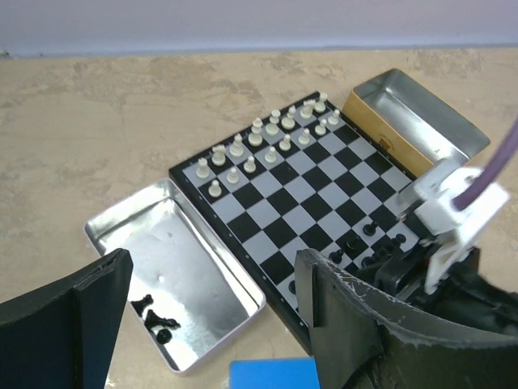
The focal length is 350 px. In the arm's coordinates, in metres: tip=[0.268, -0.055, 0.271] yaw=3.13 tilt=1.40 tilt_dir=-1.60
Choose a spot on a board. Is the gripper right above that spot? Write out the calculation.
Board: pixel (300, 204)
Going straight down, the gripper lands at: (210, 348)
Offset right in the image ≈ 0.110 m
Offset up in the image ≈ 0.177 m
Image right, in the arm's axes = (cos(yaw), sin(yaw)) = (cos(3.13), sin(3.13)) = (-1.000, 0.012)
Image up, in the arm's axes = (-sin(yaw), cos(yaw)) = (-0.012, -1.000)
Move = offset right × image right + offset up × image up = 0.110 × (-1.000, 0.012) + 0.177 × (-0.012, -1.000) = (-0.112, -0.176) m
Target = tip + move = (0.268, -0.055) + (-0.112, -0.176) = (0.156, -0.231) m
Length of the move = √((-0.112)² + (-0.176)²) = 0.209 m
Lined up (within 0.02 m)? 0.209 ≥ 0.02, so no
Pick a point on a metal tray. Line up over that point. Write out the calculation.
Metal tray: pixel (188, 271)
Going straight down, the gripper lands at: (210, 348)
Offset right in the image ≈ -0.028 m
Offset up in the image ≈ 0.090 m
Image right, in the arm's axes = (cos(yaw), sin(yaw)) = (cos(3.13), sin(3.13)) = (-1.000, 0.012)
Image up, in the arm's axes = (-sin(yaw), cos(yaw)) = (-0.012, -1.000)
Move = offset right × image right + offset up × image up = -0.028 × (-1.000, 0.012) + 0.090 × (-0.012, -1.000) = (0.027, -0.090) m
Target = tip + move = (0.268, -0.055) + (0.027, -0.090) = (0.295, -0.145) m
Length of the move = √(0.027² + (-0.090)²) = 0.094 m
Lined up before moving (within 0.02 m)? 0.094 ≥ 0.02, so no
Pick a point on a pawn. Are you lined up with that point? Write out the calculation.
Pawn: pixel (284, 145)
Going straight down, the gripper lands at: (210, 348)
Offset right in the image ≈ 0.095 m
Offset up in the image ≈ 0.270 m
Image right, in the arm's axes = (cos(yaw), sin(yaw)) = (cos(3.13), sin(3.13)) = (-1.000, 0.012)
Image up, in the arm's axes = (-sin(yaw), cos(yaw)) = (-0.012, -1.000)
Move = offset right × image right + offset up × image up = 0.095 × (-1.000, 0.012) + 0.270 × (-0.012, -1.000) = (-0.098, -0.269) m
Target = tip + move = (0.268, -0.055) + (-0.098, -0.269) = (0.170, -0.324) m
Length of the move = √((-0.098)² + (-0.269)²) = 0.286 m
Lined up (within 0.02 m)? 0.286 ≥ 0.02, so no
